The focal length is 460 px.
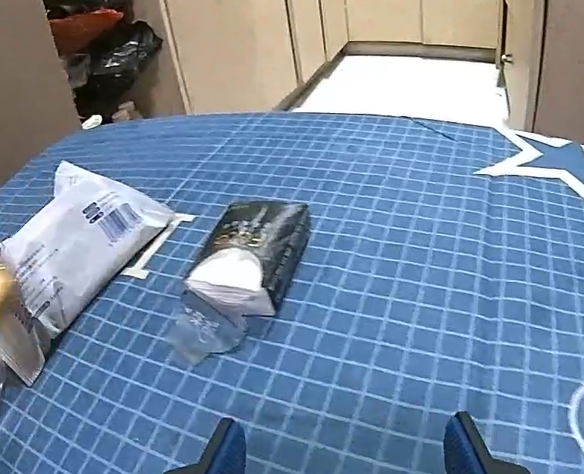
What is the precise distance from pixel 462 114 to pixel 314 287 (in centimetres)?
157.5

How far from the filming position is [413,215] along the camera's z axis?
25.4 centimetres

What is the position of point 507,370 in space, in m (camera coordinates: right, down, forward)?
(0.087, 0.052, 0.164)

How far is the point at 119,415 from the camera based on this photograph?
17.9 centimetres

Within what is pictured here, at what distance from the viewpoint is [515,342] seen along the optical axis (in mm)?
173

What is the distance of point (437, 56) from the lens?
218.3 cm

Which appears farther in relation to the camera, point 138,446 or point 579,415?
point 138,446

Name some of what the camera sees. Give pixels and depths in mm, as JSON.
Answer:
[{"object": "blue desk", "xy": [417, 273], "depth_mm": 217}]

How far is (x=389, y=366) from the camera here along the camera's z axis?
0.177 m

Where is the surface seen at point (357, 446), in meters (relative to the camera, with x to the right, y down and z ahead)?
(0.023, 0.075, 0.151)

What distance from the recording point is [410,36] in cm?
220.1

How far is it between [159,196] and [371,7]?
2.261 meters

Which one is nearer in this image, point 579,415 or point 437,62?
point 579,415

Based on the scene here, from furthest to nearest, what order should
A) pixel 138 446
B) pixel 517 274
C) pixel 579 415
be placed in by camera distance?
pixel 517 274 → pixel 138 446 → pixel 579 415

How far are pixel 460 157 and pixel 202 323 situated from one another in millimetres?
206

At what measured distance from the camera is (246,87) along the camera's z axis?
140.7 cm

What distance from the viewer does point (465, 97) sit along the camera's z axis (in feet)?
5.622

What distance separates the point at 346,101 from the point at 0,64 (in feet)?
4.701
